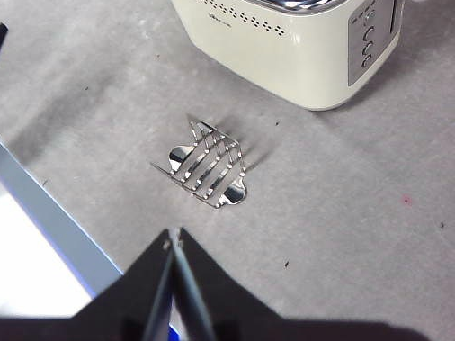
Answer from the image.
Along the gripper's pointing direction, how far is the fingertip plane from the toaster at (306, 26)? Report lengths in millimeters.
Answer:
246 millimeters.
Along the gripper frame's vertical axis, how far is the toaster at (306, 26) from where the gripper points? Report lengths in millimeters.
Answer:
54 millimeters up.
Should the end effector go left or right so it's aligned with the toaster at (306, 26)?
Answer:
Right.
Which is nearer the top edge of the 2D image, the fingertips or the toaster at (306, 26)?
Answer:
The toaster at (306, 26).
